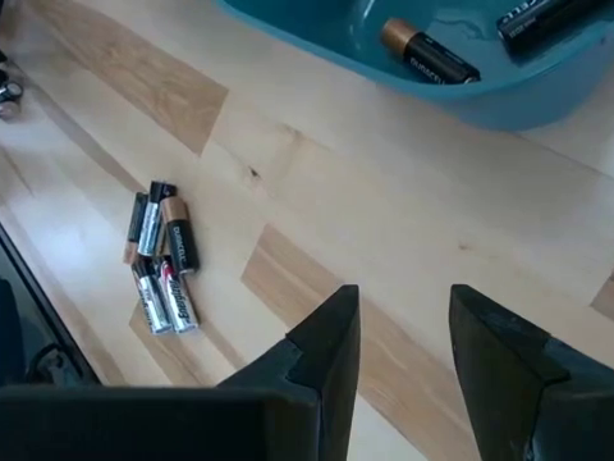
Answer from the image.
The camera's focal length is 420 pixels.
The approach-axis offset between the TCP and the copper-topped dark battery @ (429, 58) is 9 centimeters.
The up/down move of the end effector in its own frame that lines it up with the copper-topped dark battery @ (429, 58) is 6 centimeters up.
